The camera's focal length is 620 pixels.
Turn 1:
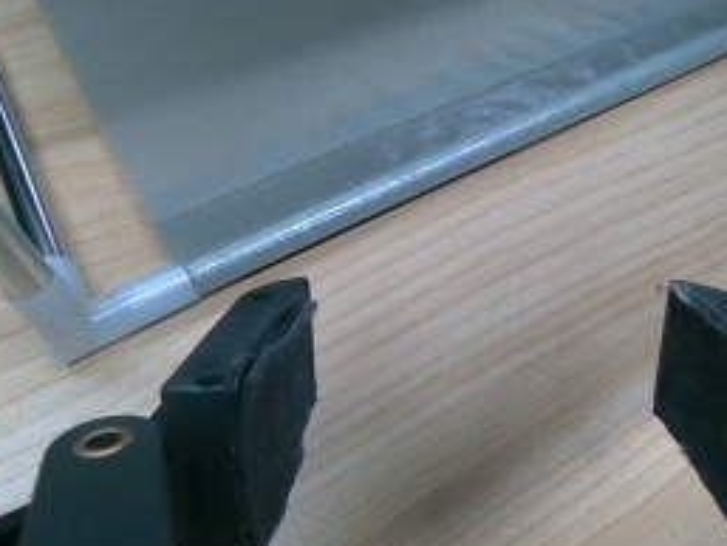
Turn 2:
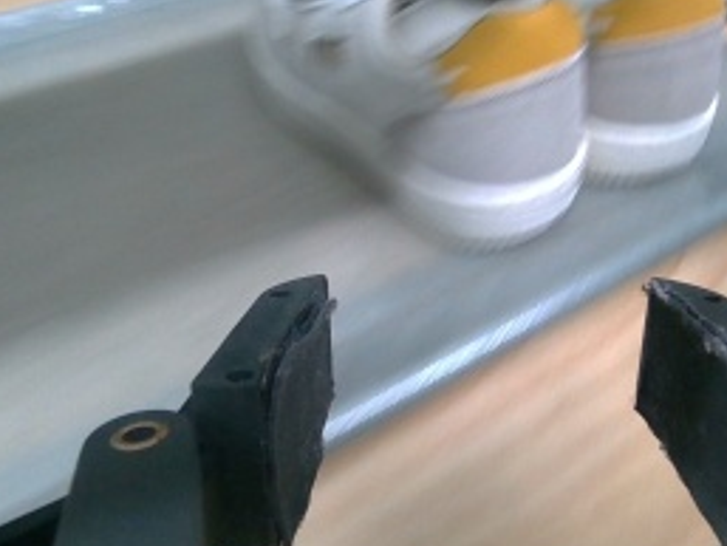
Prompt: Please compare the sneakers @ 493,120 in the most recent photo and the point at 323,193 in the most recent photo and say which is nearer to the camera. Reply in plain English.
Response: The sneakers @ 493,120 in the most recent photo, I think.

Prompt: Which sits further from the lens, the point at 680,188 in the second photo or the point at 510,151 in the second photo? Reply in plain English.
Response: The point at 680,188 in the second photo is the more distant one.

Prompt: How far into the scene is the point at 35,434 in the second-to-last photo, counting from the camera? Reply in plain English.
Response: About 14.9 centimetres.

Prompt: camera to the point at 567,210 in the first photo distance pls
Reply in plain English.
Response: It's about 17.9 centimetres away.

